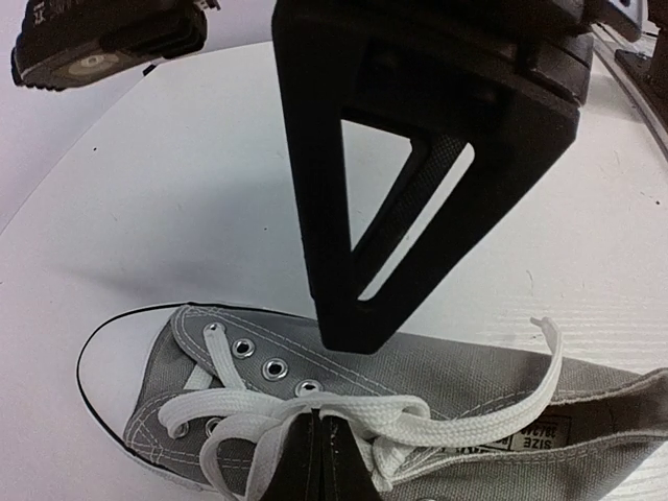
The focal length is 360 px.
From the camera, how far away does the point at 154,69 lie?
0.55 metres

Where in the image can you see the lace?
(418, 412)

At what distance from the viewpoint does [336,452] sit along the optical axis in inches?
2.77

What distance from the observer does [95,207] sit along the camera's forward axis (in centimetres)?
29.6

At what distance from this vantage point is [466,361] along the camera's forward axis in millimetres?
104

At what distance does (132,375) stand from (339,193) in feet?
0.41

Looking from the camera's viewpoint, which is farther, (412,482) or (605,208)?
(605,208)

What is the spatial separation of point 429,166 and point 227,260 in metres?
0.15

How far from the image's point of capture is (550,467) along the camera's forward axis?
0.242ft

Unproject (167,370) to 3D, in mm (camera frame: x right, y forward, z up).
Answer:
(-64, 130, -52)

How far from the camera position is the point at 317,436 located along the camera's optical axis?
0.254 feet

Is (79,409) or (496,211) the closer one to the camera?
(496,211)

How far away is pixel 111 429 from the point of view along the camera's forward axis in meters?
0.12

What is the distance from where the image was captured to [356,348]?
3.53 inches

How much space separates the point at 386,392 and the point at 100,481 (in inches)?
6.61

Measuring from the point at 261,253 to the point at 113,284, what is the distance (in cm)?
11.8

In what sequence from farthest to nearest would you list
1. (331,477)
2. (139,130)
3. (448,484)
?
1. (139,130)
2. (448,484)
3. (331,477)

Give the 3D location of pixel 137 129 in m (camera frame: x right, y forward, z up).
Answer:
(-0.232, 0.383, 0.141)
